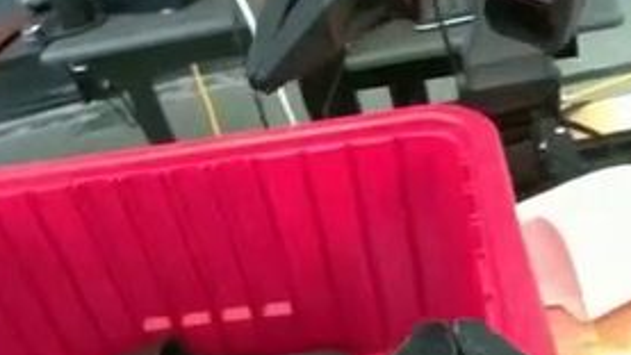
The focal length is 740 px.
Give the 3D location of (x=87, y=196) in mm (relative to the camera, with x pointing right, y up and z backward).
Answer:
(-161, -15, -543)

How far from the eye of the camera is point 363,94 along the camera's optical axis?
1.073m

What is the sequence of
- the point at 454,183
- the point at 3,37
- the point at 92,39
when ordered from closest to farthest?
the point at 454,183
the point at 92,39
the point at 3,37

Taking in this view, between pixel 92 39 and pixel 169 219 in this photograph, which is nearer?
pixel 169 219

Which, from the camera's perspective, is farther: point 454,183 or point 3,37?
point 3,37

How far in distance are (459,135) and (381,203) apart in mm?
78

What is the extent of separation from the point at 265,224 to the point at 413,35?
54.7 cm

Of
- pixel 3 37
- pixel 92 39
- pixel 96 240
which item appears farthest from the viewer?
pixel 3 37

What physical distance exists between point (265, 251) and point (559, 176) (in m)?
0.315

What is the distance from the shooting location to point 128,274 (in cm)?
57.4

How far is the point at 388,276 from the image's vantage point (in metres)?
0.551

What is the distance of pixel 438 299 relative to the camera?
0.554 meters

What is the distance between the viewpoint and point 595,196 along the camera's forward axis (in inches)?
21.53

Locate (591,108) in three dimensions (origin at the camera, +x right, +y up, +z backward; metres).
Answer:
(0.317, 0.080, -0.826)

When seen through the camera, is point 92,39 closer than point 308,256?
No

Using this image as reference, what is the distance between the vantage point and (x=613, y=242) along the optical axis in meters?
0.536

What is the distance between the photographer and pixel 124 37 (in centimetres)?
106.6

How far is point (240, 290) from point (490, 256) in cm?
26.0

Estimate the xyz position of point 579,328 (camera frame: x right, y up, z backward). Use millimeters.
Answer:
(207, -118, -554)

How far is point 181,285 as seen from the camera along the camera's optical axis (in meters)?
0.576

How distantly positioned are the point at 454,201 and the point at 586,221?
0.379 feet

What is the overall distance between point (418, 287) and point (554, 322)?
0.117m

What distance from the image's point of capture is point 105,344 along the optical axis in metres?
0.610
